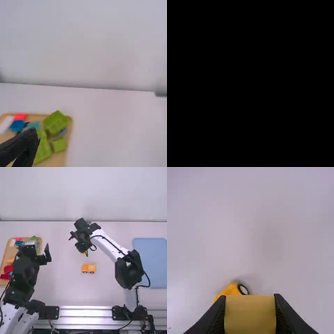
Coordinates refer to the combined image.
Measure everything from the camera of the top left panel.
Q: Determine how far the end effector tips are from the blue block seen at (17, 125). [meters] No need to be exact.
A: Around 0.44 m
